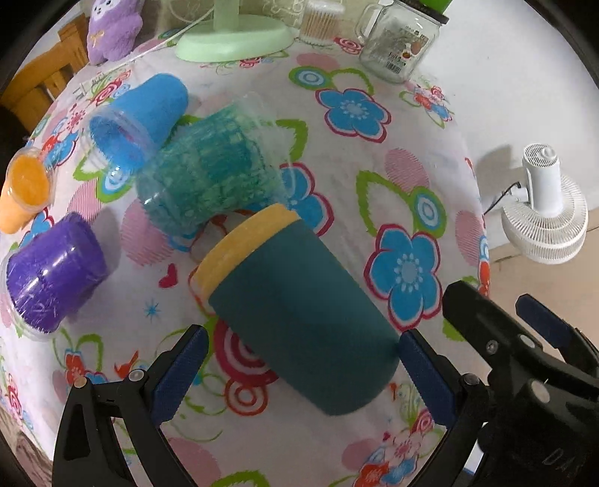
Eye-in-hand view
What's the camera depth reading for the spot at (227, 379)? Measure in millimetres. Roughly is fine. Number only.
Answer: 132
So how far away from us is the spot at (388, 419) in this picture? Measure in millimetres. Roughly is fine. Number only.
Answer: 143
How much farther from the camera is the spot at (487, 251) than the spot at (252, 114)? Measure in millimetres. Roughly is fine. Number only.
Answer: 95
